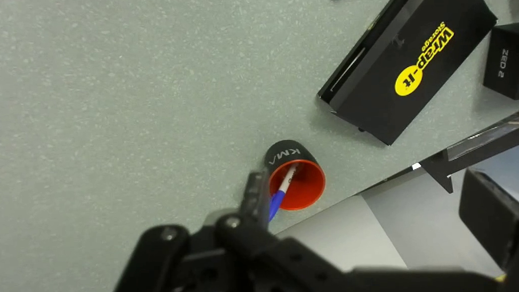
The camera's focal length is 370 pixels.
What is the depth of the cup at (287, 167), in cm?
57.3
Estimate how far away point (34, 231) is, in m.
0.587
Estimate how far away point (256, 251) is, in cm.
9.5
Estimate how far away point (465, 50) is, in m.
0.585
